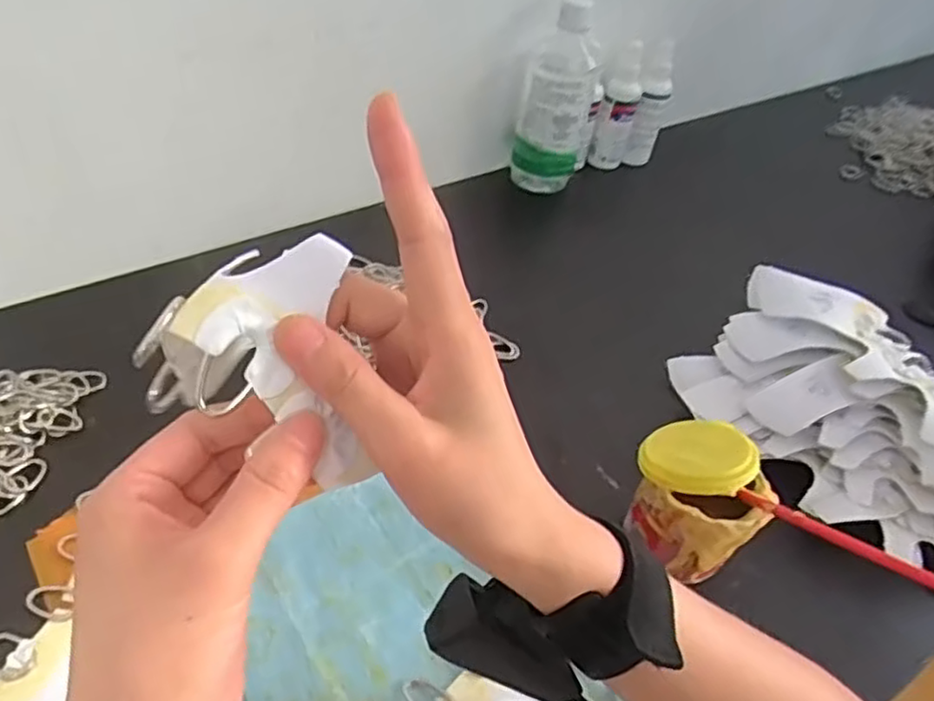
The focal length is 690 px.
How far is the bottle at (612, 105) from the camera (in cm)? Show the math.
Opposite edges: (634, 40), (605, 170)
Physical size ≈ 14.9 cm
Apparent size = √((634 − 605)² + (170 − 40)²) = 133 px
Distance from the camera = focal length × physical size ÷ apparent size = 690 × 14.9 ÷ 133 = 77.3 cm
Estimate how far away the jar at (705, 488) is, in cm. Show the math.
Opposite edges: (642, 542), (750, 439)
Physical size ≈ 9.4 cm
Apparent size = √((750 − 642)² + (542 − 439)²) = 149 px
Distance from the camera = focal length × physical size ÷ apparent size = 690 × 9.4 ÷ 149 = 43.5 cm
